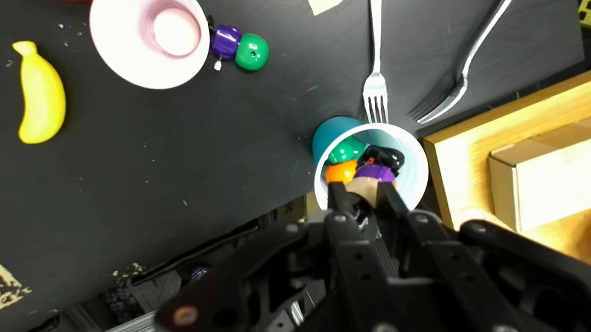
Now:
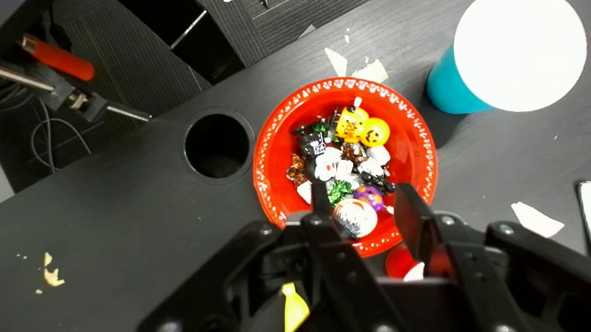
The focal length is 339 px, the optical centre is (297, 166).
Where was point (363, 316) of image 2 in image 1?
on the gripper
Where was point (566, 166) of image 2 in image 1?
out of view
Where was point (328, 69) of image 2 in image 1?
out of view
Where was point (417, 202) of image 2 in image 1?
on the gripper
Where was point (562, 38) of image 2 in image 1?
out of view
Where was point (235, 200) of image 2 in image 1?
out of view
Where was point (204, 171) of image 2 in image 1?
out of view
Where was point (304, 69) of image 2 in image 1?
out of view
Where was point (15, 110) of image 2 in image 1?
out of view
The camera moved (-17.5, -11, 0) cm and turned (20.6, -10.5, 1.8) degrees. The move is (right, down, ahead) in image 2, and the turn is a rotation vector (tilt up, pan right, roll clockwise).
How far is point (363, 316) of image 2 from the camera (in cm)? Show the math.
Same point in image 1: it moves with the camera, so can't triangulate
Estimated depth ≈ 7.3 cm
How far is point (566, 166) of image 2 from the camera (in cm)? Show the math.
Same point in image 1: out of view, so can't triangulate
Estimated depth ≈ 37.0 cm
